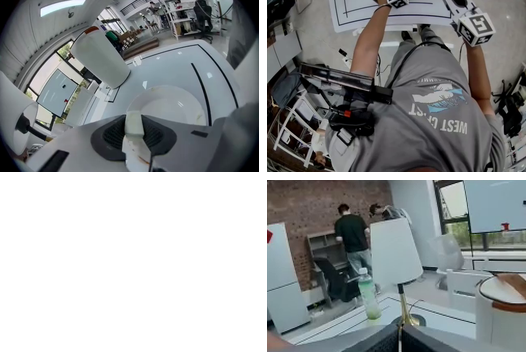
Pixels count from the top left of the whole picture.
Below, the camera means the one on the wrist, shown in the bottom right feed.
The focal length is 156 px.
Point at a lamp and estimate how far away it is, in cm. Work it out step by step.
Location: (394, 254)
Edges: (373, 274), (422, 271)
Size in pixels = √((422 - 373)² + (274 - 271)²) = 49 px
Real size ≈ 14.4 cm
Depth = focal length · real size / size in pixels = 156 · 14.4 / 49 = 45.8 cm
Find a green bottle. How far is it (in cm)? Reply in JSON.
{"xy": [370, 294], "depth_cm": 61.1}
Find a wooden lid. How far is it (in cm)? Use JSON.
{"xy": [514, 301], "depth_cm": 20.8}
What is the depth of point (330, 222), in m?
2.85
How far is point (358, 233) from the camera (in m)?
2.41
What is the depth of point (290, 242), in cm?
235.1
